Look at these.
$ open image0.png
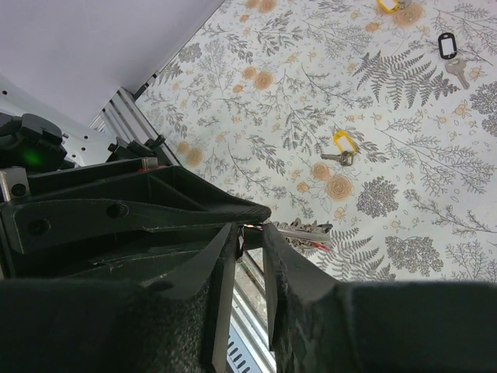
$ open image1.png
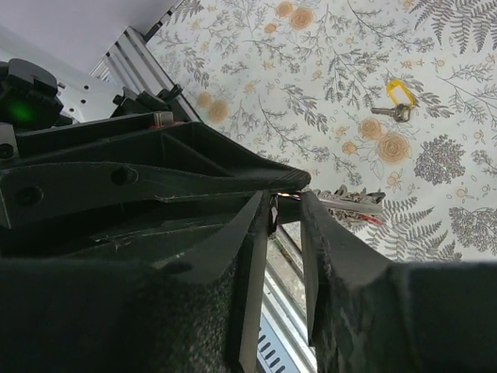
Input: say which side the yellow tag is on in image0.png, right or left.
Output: Right
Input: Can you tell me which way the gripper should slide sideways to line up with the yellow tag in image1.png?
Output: Right
